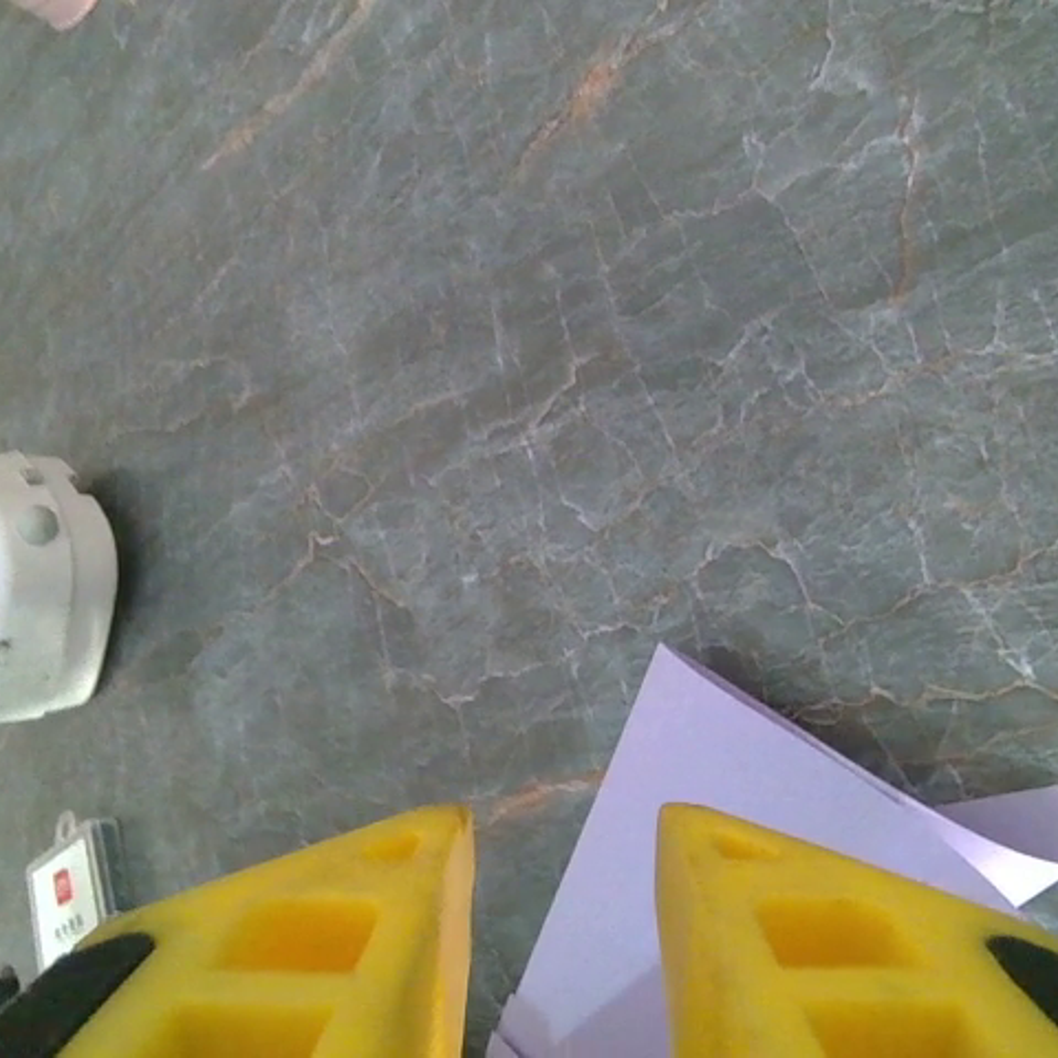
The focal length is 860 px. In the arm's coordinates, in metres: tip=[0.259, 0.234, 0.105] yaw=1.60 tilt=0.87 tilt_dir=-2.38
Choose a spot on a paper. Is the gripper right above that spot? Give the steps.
Paper: at (699, 743)
Spot straight below the gripper: (848, 764)
Error right in the picture ≈ -0.032 m
Error up in the picture ≈ 0.002 m
Picture right, in the arm's axes = (cos(yaw), sin(yaw)) = (cos(1.60), sin(1.60)) = (-0.029, 1.000)
Picture up, in the arm's axes = (-sin(yaw), cos(yaw)) = (-1.000, -0.029)
Move = error right × picture right + error up × picture up = -0.032 × (-0.029, 1.000) + 0.002 × (-1.000, -0.029) = (-0.001, -0.032) m
Goal = tip + move = (0.259, 0.234) + (-0.001, -0.032) = (0.258, 0.202) m
Distance to move = √((-0.001)² + (-0.032)²) = 0.032 m
Lined up (within 0.02 m)? 0.032 ≥ 0.02, so no
